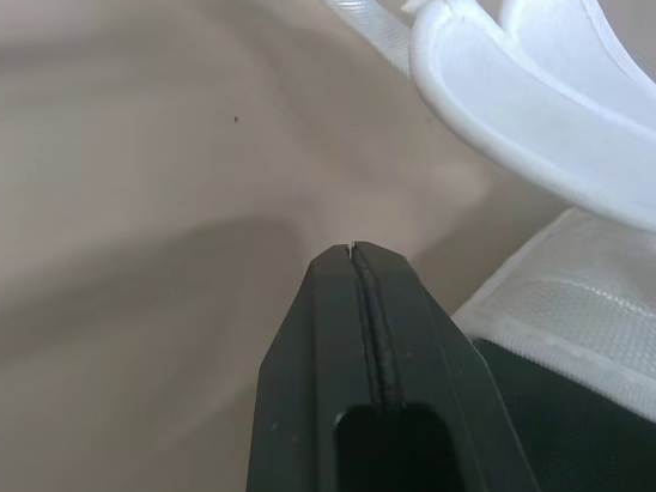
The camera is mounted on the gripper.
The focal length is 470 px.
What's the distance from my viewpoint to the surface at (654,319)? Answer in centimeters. Depth: 9.1 centimeters.
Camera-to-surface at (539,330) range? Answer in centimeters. That's 9.2 centimeters.
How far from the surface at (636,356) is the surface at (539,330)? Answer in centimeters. Estimated: 1.6 centimeters.
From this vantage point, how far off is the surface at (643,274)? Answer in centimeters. Maybe 9.7 centimeters.
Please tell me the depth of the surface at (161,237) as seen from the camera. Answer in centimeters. Its depth is about 9.4 centimeters.
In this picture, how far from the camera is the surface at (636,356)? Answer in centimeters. Close to 8.6 centimeters.
